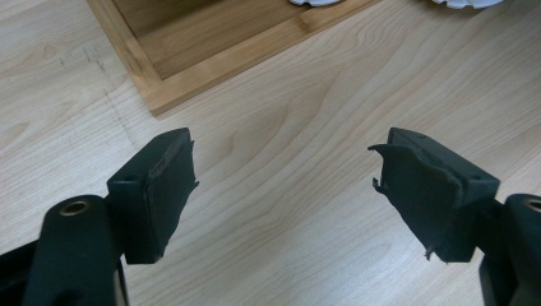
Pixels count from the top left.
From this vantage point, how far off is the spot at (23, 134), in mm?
212 millimetres
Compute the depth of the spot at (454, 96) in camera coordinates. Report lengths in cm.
24.2 centimetres
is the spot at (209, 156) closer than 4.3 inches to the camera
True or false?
false
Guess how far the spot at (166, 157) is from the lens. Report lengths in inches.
3.4 inches
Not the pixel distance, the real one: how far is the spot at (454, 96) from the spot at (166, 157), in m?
0.255 metres
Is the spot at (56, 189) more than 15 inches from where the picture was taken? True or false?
false
